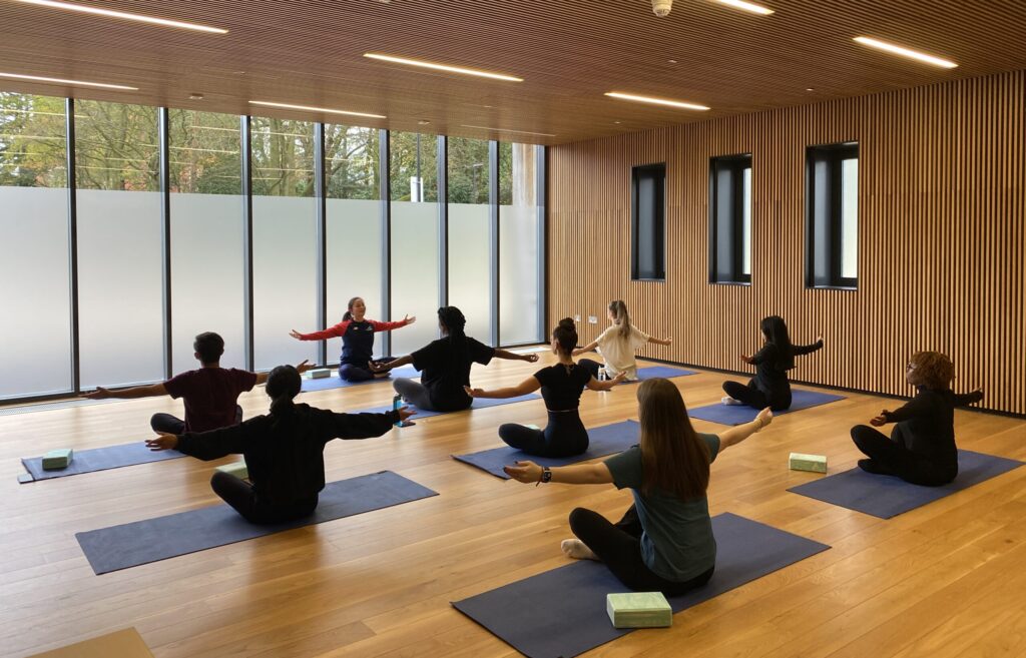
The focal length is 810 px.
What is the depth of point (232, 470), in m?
4.871
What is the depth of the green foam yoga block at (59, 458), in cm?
530.9
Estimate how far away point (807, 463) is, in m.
5.137
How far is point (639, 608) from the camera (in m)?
3.014
